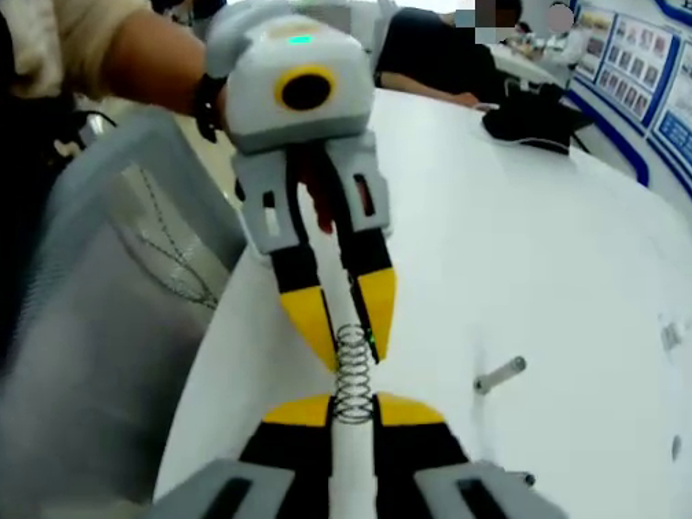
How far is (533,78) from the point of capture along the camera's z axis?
4.364ft

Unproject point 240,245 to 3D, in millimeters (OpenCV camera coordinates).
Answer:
(-107, -15, 281)

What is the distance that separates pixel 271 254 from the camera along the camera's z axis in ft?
0.472

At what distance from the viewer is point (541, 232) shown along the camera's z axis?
31.5cm

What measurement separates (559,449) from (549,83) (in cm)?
214.0

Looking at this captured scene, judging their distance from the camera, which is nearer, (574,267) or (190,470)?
(190,470)

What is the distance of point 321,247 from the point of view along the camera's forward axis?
0.918 ft

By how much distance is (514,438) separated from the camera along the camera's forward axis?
172 mm

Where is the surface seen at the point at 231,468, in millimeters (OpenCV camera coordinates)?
(-27, 48, 50)

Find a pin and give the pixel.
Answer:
(497,372)

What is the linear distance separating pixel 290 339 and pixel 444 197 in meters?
0.248

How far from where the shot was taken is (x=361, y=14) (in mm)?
3094

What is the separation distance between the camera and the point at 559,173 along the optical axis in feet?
1.379

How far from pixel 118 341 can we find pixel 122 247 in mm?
87

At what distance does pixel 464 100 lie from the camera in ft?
2.533

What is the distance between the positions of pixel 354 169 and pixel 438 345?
158 mm

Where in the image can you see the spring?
(353,381)

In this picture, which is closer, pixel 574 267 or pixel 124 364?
pixel 124 364

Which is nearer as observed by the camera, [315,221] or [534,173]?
[315,221]
